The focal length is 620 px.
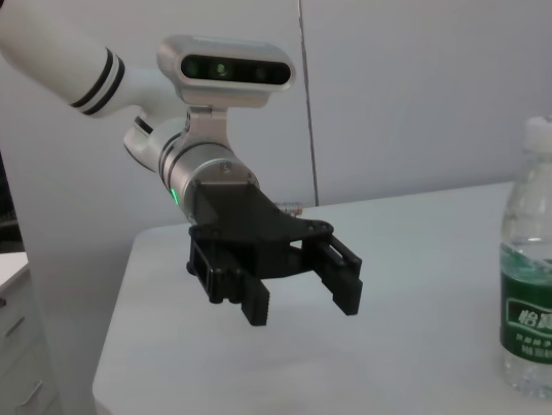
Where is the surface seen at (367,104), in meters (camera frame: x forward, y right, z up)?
(0.860, 0.127, 0.142)

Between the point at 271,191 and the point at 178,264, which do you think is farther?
the point at 271,191

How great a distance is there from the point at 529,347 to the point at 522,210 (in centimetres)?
8.4

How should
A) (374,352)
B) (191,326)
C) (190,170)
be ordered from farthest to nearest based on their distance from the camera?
(191,326) → (374,352) → (190,170)

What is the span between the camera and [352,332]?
0.52 meters

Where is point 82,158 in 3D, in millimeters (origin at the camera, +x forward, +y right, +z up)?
(829, -252, 64)

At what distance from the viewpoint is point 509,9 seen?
843 mm

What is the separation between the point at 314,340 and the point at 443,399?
4.96 inches

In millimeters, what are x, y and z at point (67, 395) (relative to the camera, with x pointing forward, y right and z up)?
(919, -303, -274)

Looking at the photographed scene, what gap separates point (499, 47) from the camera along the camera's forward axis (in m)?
0.86

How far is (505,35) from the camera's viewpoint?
0.85m

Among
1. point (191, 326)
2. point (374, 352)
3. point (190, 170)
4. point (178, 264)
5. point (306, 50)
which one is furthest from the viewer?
point (306, 50)

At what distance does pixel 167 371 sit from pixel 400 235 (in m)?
0.35

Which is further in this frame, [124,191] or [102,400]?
[124,191]

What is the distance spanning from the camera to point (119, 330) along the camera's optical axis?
56.0 cm

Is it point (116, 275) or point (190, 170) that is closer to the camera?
point (190, 170)

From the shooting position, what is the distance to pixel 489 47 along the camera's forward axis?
0.86 metres

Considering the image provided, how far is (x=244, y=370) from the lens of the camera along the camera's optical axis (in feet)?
1.55

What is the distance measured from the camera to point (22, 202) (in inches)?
32.85

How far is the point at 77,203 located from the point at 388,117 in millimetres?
438

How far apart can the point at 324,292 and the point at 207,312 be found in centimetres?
11.2

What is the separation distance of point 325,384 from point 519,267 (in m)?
0.16

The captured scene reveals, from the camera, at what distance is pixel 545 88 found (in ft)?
2.88
